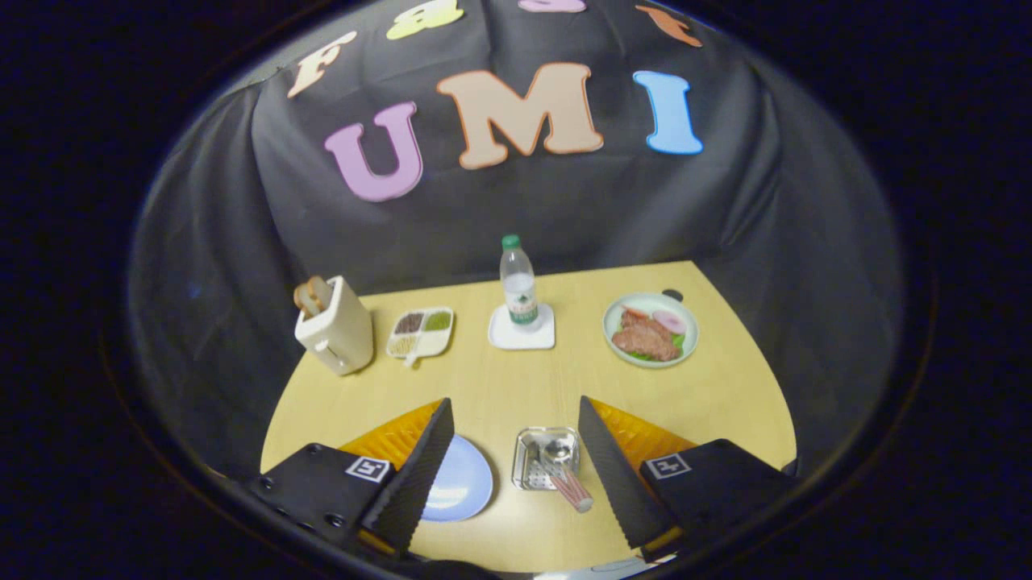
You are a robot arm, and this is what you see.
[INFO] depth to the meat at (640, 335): 18.2 inches
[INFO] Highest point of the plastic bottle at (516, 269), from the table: 9.1 inches
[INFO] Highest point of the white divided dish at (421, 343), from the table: 1.0 inches
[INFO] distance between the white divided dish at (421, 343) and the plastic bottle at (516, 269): 11.5 inches
